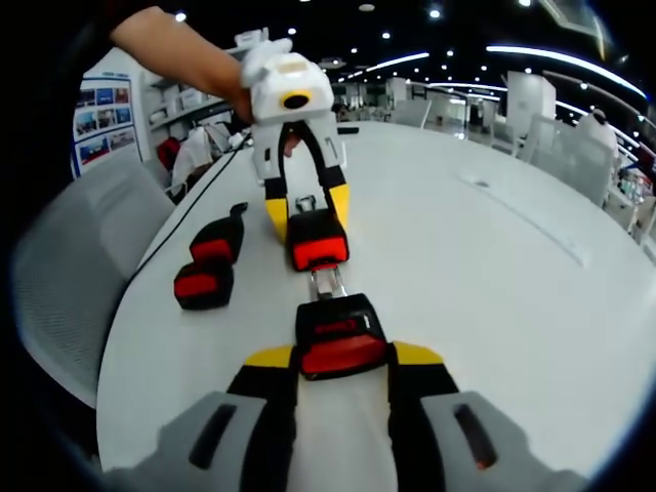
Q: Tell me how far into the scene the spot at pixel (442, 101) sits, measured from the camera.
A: 431.9 cm
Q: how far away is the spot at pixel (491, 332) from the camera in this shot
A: 12.0 cm
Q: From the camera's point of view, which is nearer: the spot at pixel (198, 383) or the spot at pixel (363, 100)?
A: The spot at pixel (198, 383)
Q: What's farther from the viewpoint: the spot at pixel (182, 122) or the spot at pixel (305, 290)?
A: The spot at pixel (182, 122)
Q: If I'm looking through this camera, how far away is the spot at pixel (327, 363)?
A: 10.4 cm
